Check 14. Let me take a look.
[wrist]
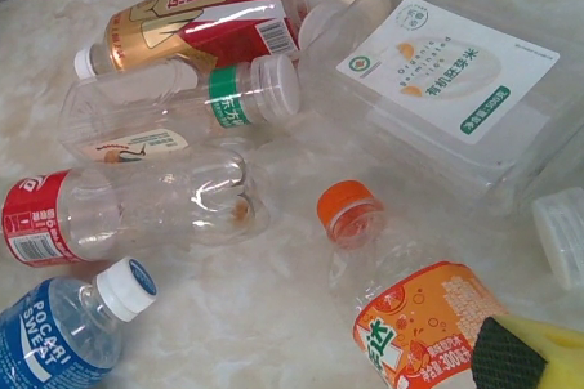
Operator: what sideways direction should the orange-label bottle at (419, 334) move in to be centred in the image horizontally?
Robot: left
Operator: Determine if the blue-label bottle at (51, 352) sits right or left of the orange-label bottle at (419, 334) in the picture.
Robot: left
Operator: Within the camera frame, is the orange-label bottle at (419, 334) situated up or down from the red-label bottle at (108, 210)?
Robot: down
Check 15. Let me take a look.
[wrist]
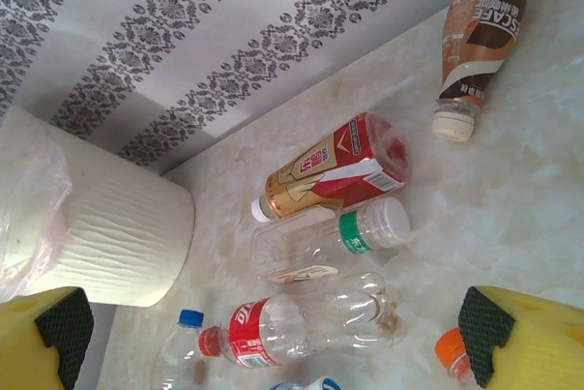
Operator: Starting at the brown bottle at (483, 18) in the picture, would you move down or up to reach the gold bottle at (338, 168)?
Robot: down
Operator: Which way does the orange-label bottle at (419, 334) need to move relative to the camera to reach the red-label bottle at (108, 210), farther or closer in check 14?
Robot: farther
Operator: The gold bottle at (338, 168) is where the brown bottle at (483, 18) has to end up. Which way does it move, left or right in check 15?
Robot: left
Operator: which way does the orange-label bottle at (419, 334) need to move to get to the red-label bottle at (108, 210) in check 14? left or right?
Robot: left
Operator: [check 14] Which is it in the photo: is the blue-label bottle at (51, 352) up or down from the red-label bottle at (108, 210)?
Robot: down
